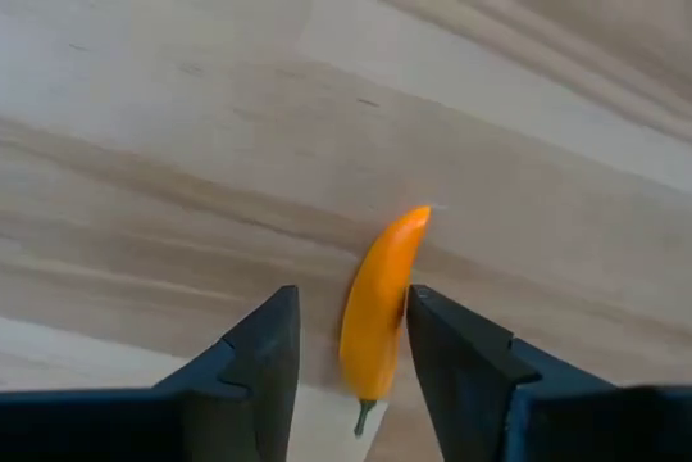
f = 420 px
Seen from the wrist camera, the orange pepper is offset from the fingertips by 0.1 inches to the right.
